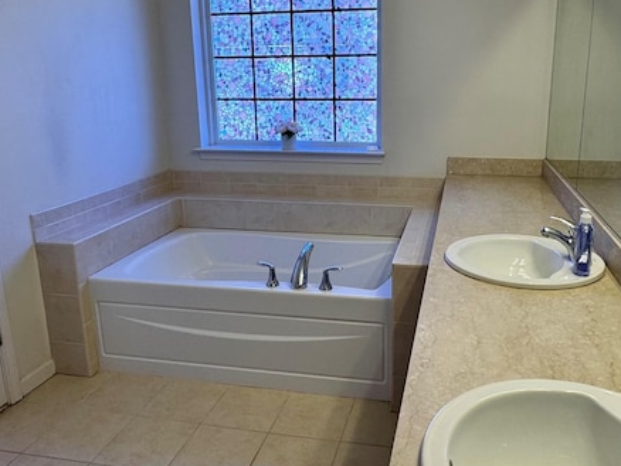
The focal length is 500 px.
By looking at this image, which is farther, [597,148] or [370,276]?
[370,276]

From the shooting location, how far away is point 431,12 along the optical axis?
2831 mm

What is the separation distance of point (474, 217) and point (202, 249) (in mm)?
1845

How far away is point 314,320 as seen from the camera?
225cm

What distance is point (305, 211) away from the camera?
3195 mm

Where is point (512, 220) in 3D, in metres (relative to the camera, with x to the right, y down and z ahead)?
(0.85, -0.05, 2.03)

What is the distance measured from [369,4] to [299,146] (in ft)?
3.29

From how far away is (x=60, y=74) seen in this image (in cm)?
253

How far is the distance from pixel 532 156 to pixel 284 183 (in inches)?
62.6

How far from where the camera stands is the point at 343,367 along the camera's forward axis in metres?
2.27

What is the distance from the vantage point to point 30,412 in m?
2.34

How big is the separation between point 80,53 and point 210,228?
4.18 feet

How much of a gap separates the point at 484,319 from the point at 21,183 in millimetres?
2120

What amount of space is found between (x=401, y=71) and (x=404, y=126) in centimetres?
34

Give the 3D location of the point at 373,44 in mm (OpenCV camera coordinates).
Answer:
(402, -1195, 3084)

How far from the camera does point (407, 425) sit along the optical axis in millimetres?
839

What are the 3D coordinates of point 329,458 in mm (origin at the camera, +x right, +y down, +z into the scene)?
(78, 850, 1937)

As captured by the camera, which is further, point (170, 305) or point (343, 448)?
point (170, 305)

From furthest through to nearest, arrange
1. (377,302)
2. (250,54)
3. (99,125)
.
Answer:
(250,54) → (99,125) → (377,302)

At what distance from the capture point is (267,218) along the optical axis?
326 centimetres

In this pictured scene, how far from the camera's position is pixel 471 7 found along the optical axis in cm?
276

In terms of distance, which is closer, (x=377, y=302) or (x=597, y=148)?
(x=597, y=148)

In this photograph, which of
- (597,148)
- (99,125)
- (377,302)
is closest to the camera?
(597,148)
